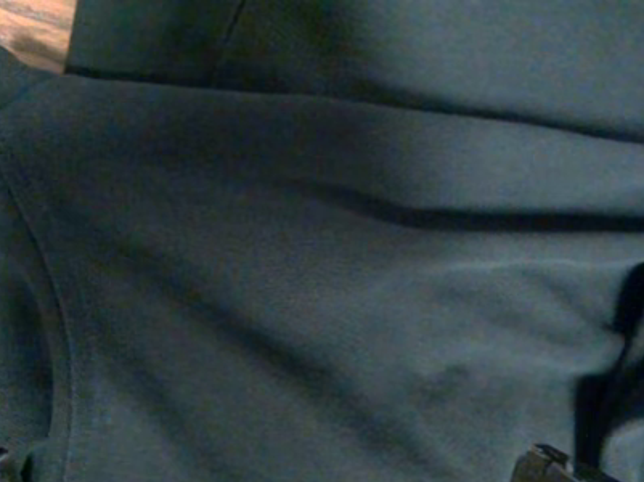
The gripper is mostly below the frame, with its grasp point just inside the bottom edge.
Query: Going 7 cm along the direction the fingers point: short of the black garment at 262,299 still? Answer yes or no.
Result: Yes.
